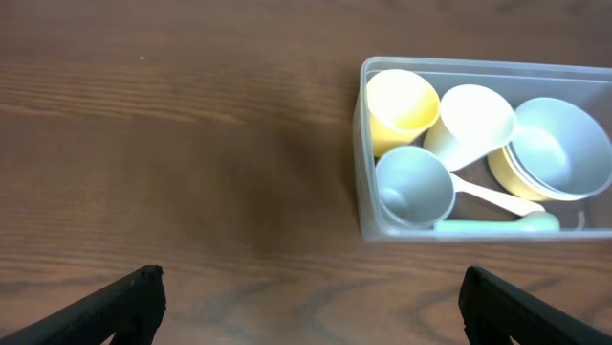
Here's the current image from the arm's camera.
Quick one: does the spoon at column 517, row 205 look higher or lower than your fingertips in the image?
higher
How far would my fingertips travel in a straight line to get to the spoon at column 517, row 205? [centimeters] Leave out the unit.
36.8
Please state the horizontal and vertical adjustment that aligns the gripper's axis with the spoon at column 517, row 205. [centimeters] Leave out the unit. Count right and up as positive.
[24.9, -12.3]
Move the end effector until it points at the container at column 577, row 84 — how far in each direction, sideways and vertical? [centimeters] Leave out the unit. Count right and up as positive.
[30.5, 0.8]
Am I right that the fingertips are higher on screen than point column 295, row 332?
yes
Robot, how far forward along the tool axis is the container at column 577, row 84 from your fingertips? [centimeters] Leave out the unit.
28.7
